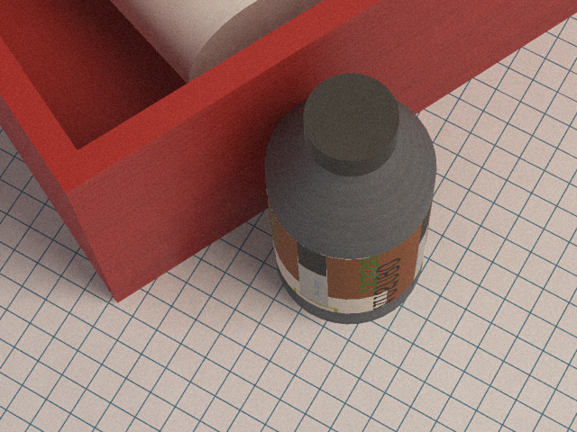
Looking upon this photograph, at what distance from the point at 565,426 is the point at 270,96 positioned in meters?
0.172

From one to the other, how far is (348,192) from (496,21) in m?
0.131

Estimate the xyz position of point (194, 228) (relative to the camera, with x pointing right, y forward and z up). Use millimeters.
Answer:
(-36, 584, -5)

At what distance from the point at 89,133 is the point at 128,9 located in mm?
62

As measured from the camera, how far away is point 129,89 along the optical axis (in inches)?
24.81

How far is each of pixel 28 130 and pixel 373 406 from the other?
176mm

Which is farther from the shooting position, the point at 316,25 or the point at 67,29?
the point at 67,29

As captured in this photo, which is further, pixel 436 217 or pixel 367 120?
pixel 436 217

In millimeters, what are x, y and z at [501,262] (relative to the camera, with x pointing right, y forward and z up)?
(83, 603, -18)

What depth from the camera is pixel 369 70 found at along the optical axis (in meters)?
0.556

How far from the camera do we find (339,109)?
1.583ft

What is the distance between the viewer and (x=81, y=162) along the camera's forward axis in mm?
493

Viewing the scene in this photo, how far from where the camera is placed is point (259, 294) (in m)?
0.601

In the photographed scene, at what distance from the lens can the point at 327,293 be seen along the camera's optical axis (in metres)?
0.563

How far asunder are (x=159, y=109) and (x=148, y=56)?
0.463 ft

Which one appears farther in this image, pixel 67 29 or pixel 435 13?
pixel 67 29

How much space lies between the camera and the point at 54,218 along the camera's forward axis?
2.018 feet

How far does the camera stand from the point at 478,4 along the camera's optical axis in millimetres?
565

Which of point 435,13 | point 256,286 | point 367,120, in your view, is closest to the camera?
point 367,120

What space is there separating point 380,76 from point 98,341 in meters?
0.149

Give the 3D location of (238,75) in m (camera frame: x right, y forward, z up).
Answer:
(-0.016, 0.502, 0.046)

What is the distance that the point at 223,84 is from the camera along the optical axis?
0.501 metres

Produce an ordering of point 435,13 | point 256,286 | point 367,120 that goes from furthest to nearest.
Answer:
point 256,286, point 435,13, point 367,120
